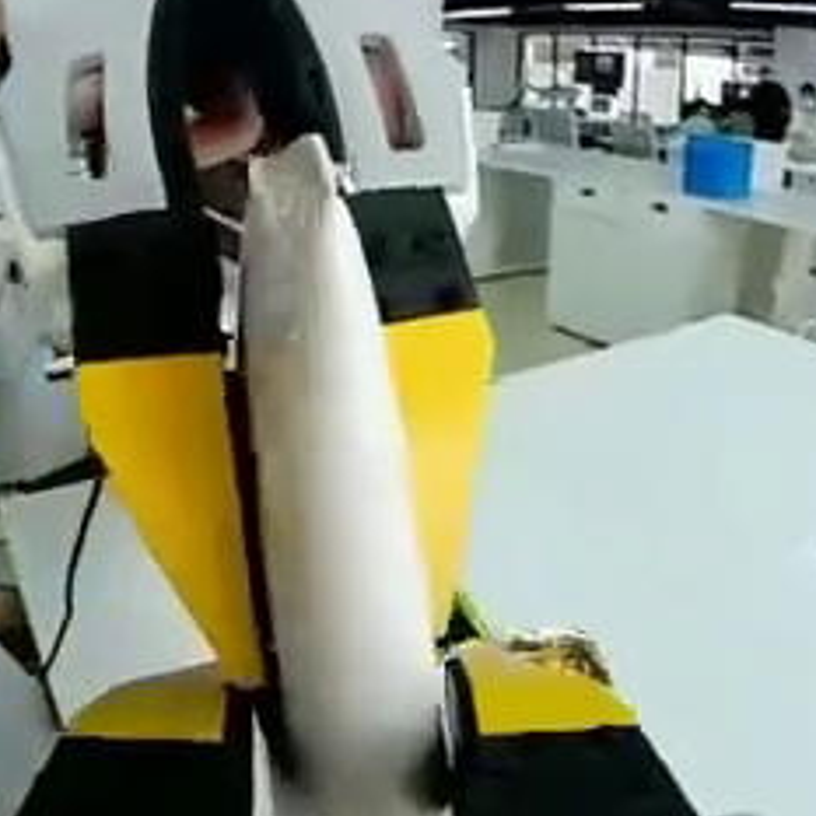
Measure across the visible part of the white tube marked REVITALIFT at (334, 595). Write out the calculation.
Physical span: about 1.9 cm
Edge pixels: (272, 601), (429, 588)
Span in pixels = sqrt((429 - 272)^2 + (601 - 588)^2) = 158 px
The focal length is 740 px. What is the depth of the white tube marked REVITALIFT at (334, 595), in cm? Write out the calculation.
Depth = focal length * physical span / span in pixels = 740 * 1.9 / 158 = 8.9 cm
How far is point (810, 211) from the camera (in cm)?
246.6
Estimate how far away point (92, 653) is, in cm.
45.2
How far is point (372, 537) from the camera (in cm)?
8.3
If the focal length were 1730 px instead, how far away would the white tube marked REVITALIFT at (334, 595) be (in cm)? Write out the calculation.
Depth = focal length * physical span / span in pixels = 1730 * 1.9 / 158 = 20.8 cm
